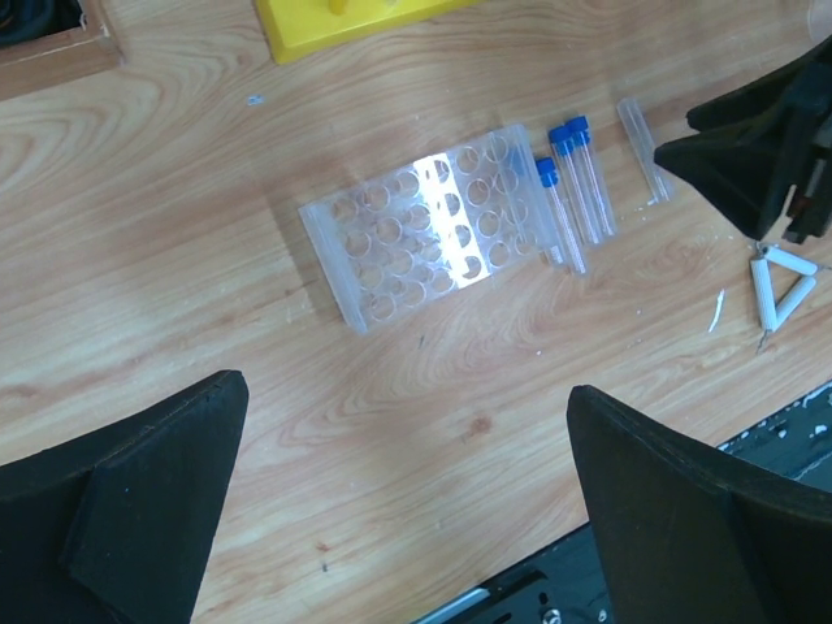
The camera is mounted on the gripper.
Q1. Suppose the frame gets spun around a half turn. Would the yellow holed block at x=302, y=29 then be to the left or right of the blue cap at x=547, y=169?
A1. right

Q2. Which word wrongly describes where the blue cap at x=547, y=169 is relative to the yellow holed block at x=302, y=29, left or right?
A2. left

Q3. Discarding the one that sits higher in the picture, which of the blue cap at x=547, y=169 or the yellow holed block at x=302, y=29 is kept?
A3. the blue cap

Q4. If you slide a sheet of paper up over the printed photo from its bottom edge, which of the yellow holed block at x=302, y=29 or the blue cap at x=547, y=169 gets hidden first?
A4. the blue cap

